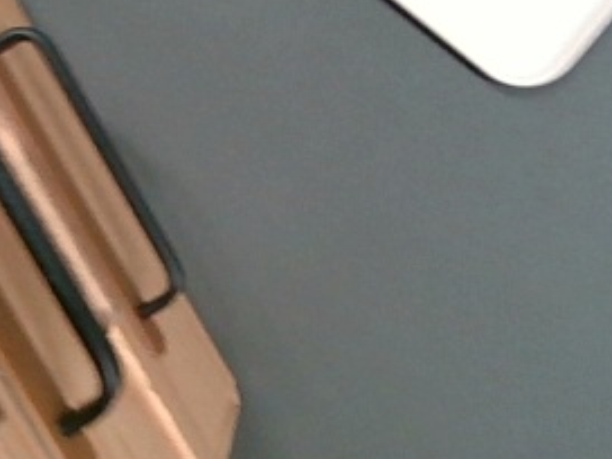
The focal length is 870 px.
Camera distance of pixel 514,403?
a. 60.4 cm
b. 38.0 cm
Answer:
a.
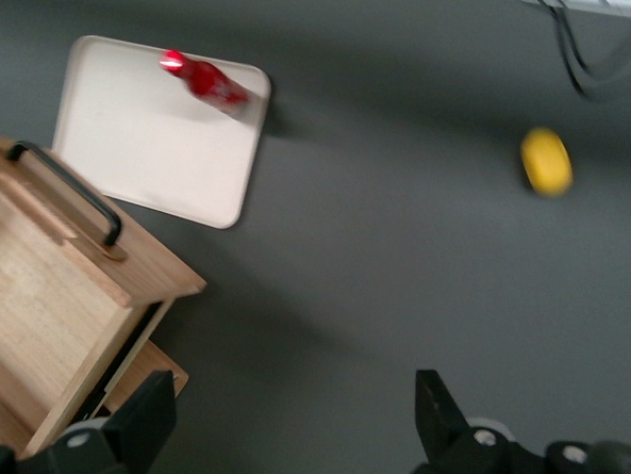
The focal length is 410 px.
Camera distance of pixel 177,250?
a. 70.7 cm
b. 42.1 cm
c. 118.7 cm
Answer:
a.
